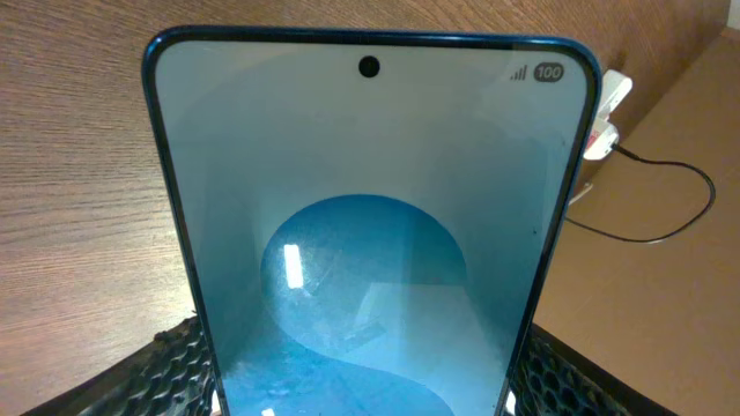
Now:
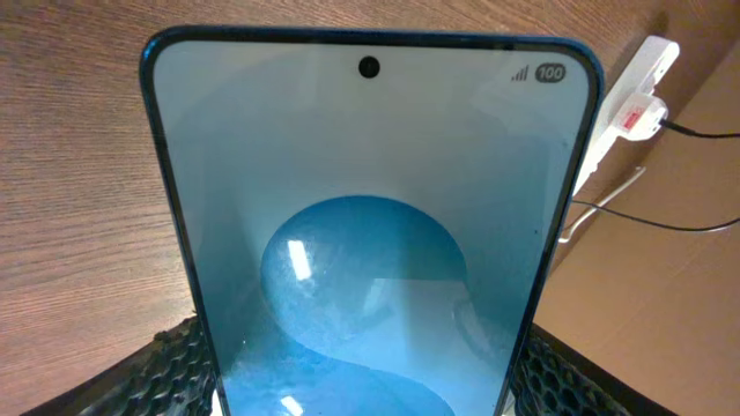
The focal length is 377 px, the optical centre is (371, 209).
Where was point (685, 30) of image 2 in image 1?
[637, 68]
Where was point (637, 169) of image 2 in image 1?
[586, 185]
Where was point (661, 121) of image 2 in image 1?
[613, 145]
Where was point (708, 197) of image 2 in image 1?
[643, 215]
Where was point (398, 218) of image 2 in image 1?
moved
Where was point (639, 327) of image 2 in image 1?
[578, 327]
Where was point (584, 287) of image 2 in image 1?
hidden
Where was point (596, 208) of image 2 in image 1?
hidden
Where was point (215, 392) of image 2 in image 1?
moved
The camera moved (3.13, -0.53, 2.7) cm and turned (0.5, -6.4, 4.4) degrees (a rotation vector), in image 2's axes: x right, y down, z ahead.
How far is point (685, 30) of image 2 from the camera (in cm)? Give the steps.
Same point in image 1: (637, 68)
Lens distortion: small
Corrected for the turn = (637, 68) rotated by (-0.5, 6.4, -4.4) degrees = (692, 36)
Parallax in x = 692 - 685 = 7 px, too small to triangulate
Depth by eye: about 47.1 cm
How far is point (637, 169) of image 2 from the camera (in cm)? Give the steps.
Same point in image 1: (586, 185)
Lens distortion: small
Corrected for the turn = (586, 185) rotated by (-0.5, 6.4, -4.4) degrees = (643, 167)
Parallax in x = 643 - 637 = 6 px, too small to triangulate
Depth by eye: about 74.0 cm
